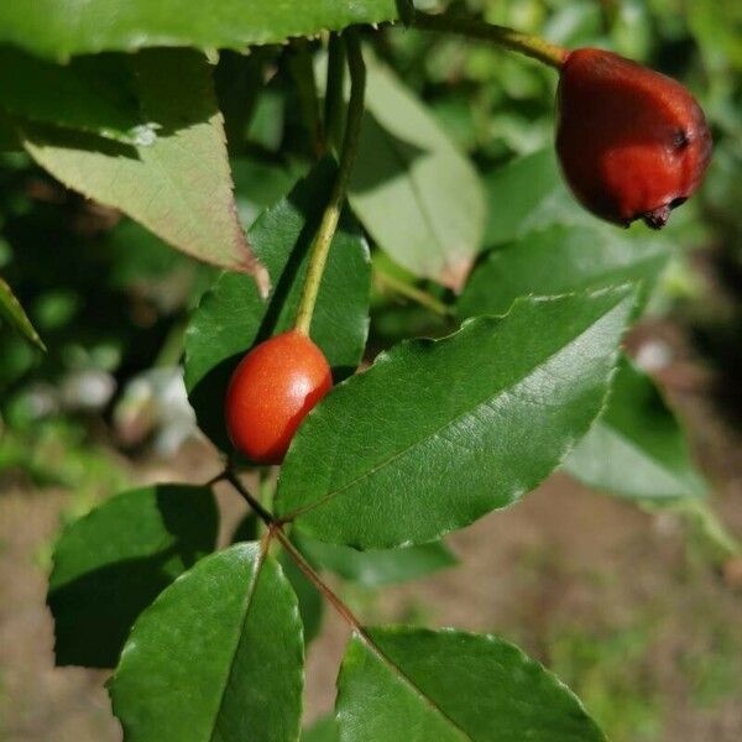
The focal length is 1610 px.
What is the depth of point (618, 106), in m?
0.161
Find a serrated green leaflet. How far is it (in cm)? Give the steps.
Position in the image: (454, 423)
Endpoints: (286, 517), (630, 312)
Size in the image = sqrt((630 - 286)**2 + (517 - 312)**2) = 400 px
Actual size ~ 4.1 cm
Distance from the camera = focal length * actual size / size in the image = 1610 * 4.1 / 400 = 16.5 cm
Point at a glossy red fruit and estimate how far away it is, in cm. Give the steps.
Position in the image: (628, 137)
Endpoints: (575, 50), (669, 214)
Size in the image = sqrt((669 - 575)**2 + (214 - 50)**2) = 189 px
Actual size ~ 1.9 cm
Distance from the camera = focal length * actual size / size in the image = 1610 * 1.9 / 189 = 16.2 cm
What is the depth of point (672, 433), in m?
0.224
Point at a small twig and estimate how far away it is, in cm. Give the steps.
Position in the image: (336, 187)
Endpoints: (304, 333), (354, 31)
Size in the image = sqrt((354 - 304)**2 + (333 - 31)**2) = 306 px
Actual size ~ 3.3 cm
Distance from the camera = focal length * actual size / size in the image = 1610 * 3.3 / 306 = 17.4 cm
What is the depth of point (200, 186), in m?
0.154
